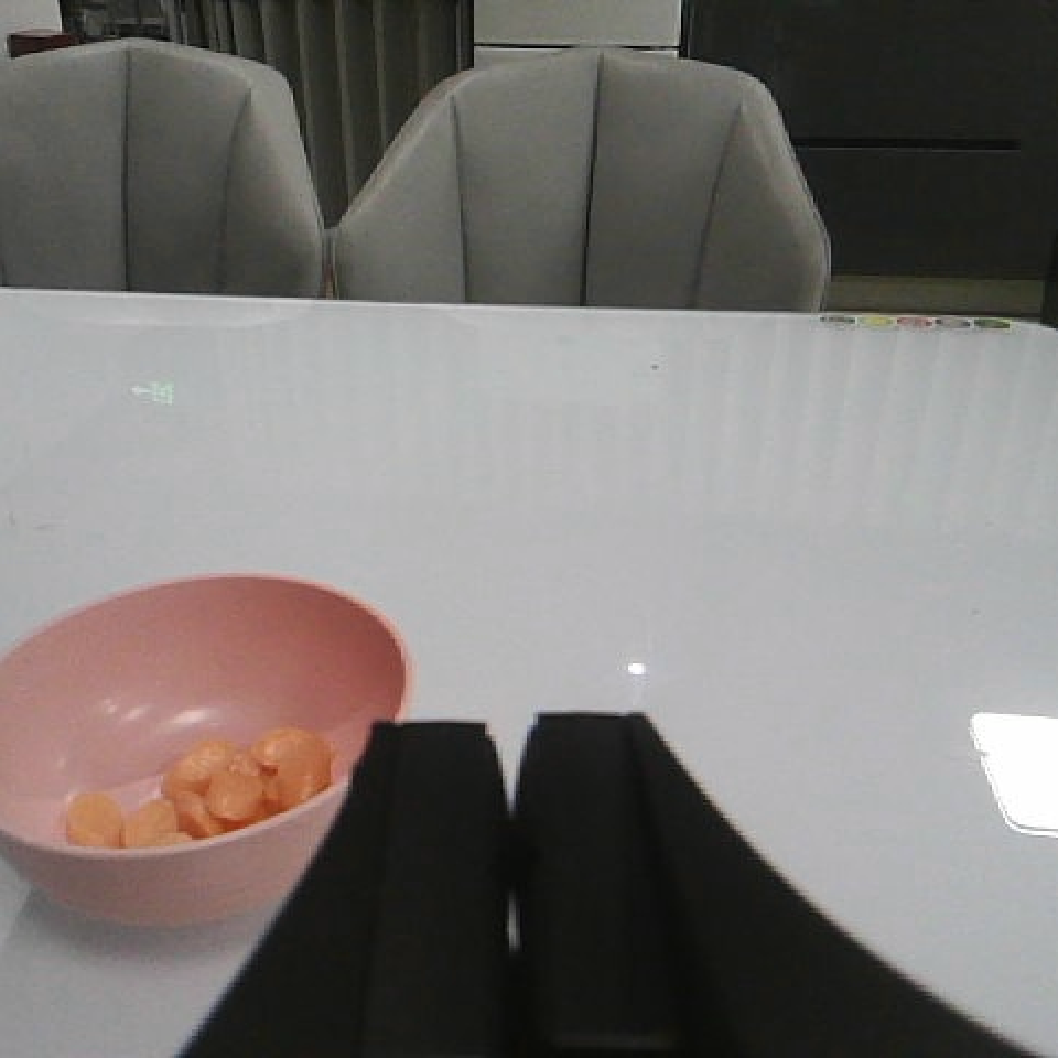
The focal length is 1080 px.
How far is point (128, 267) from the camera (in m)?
1.147
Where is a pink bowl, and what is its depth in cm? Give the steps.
Location: (166, 666)
Endpoints: (60, 900), (264, 575)
Span in pixels = √((264 - 60)² + (900 - 575)²) = 384 px
Actual span ≈ 13.0 cm
Depth = focal length × actual span / span in pixels = 1080 × 13.0 / 384 = 36.6 cm
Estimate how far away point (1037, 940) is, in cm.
31.4
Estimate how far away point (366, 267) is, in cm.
103.2
